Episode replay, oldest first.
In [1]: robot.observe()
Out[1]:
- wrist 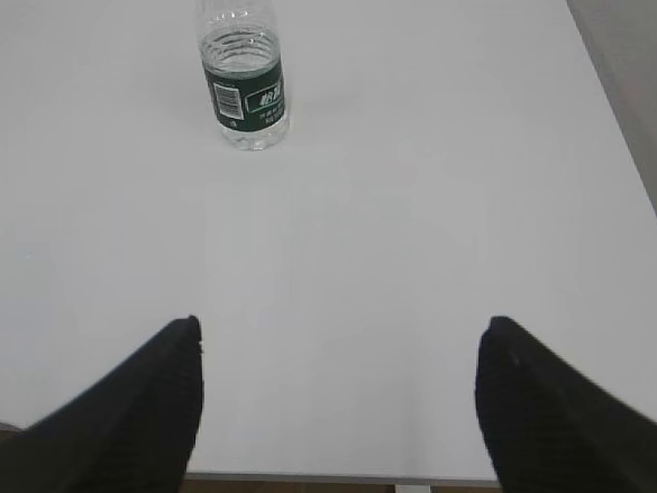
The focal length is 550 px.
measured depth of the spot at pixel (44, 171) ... 0.435 metres.
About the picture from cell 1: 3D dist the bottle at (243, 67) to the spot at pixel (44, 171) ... 0.179 metres.
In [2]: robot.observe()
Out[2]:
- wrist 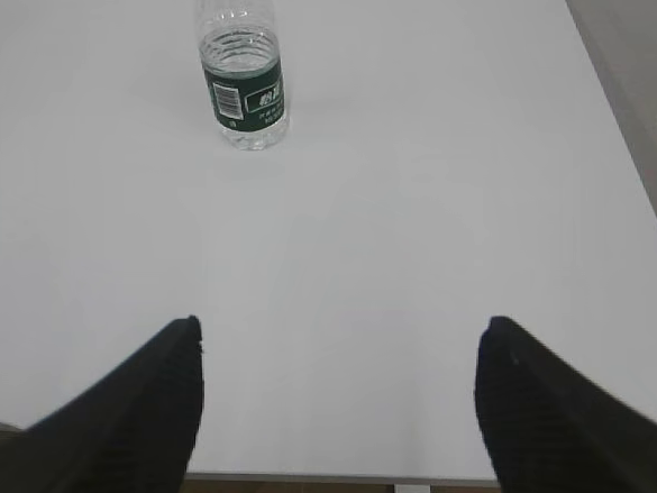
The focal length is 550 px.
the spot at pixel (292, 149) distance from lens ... 0.456 metres.
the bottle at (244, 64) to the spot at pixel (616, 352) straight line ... 0.313 metres.
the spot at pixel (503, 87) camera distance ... 0.501 metres.
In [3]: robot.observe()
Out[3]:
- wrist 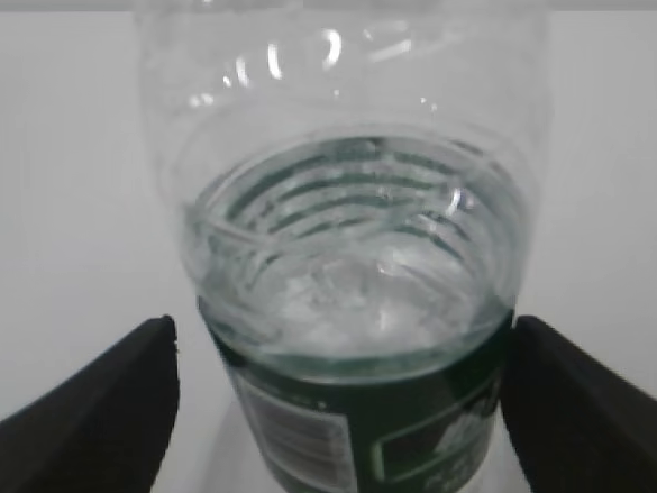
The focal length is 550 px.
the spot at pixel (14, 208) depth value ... 0.240 metres.
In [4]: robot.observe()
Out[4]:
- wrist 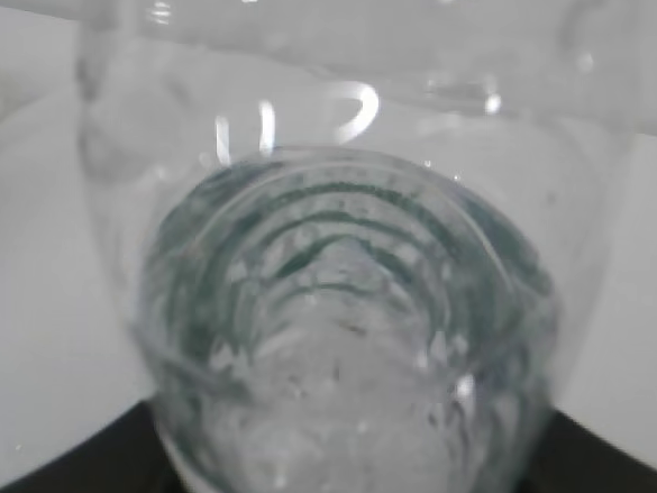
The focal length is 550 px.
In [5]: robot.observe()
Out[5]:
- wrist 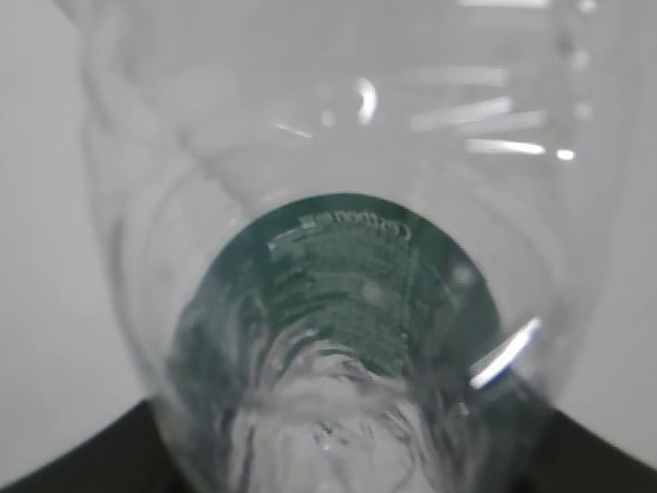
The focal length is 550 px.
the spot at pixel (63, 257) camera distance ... 0.313 metres.
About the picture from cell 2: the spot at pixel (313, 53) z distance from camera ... 0.530 metres.
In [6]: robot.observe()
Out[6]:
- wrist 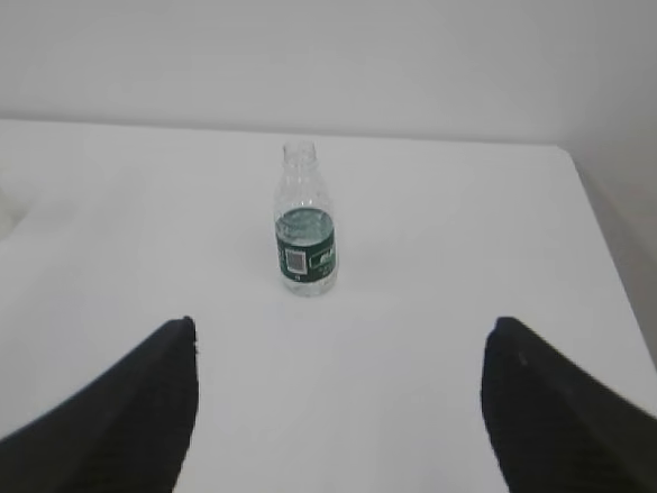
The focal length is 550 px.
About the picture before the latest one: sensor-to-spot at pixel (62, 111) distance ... 0.398 metres.
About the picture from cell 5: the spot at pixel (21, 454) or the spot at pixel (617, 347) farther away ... The spot at pixel (617, 347).
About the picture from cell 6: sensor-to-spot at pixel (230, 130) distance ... 0.837 metres.
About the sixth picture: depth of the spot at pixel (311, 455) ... 0.438 metres.
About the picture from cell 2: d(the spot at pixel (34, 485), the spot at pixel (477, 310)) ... 0.326 metres.
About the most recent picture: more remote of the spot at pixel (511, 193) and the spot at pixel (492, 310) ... The spot at pixel (511, 193).
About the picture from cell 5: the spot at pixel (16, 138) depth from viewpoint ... 0.348 metres.
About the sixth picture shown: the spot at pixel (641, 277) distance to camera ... 0.962 metres.
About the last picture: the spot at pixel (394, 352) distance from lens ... 0.515 metres.
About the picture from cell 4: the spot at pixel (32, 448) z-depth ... 0.205 metres.
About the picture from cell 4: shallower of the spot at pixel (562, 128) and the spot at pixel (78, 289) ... The spot at pixel (78, 289).
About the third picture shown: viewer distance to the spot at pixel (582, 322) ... 0.173 metres.
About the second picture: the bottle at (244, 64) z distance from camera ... 0.391 metres.
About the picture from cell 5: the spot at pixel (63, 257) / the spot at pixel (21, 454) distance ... 0.116 metres.
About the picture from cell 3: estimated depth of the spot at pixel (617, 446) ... 0.076 metres.
